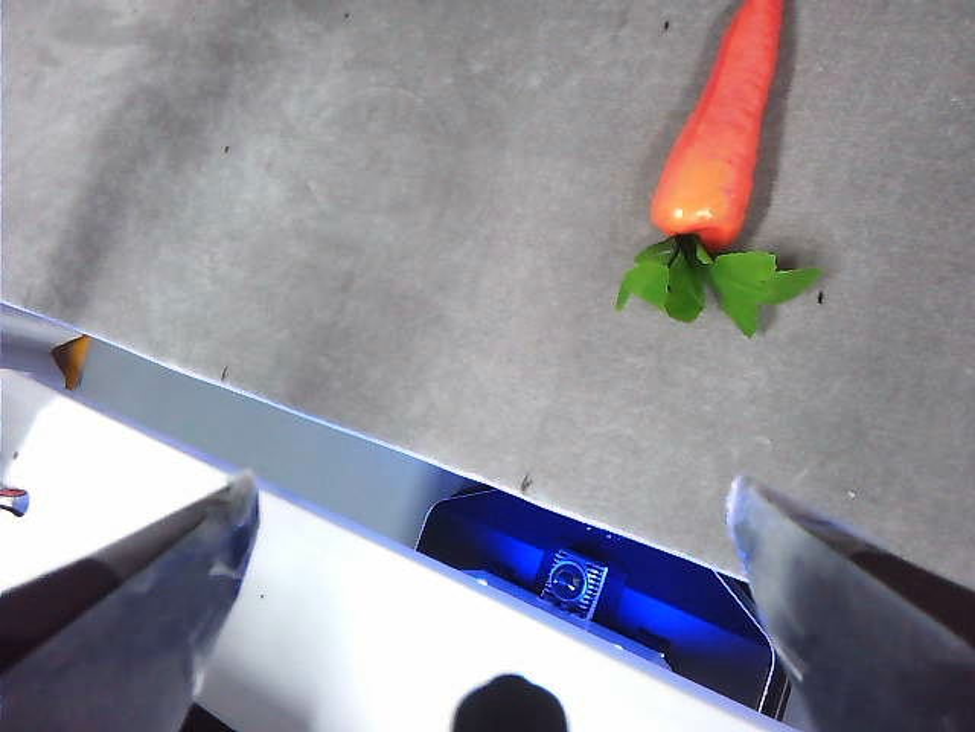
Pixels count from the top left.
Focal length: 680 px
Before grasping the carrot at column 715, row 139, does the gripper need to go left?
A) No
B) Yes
A) No

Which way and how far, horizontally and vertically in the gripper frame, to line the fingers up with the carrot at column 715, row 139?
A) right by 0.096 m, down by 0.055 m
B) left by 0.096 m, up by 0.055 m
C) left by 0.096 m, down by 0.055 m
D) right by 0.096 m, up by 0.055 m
D) right by 0.096 m, up by 0.055 m

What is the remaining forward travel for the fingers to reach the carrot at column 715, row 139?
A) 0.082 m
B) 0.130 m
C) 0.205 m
C) 0.205 m

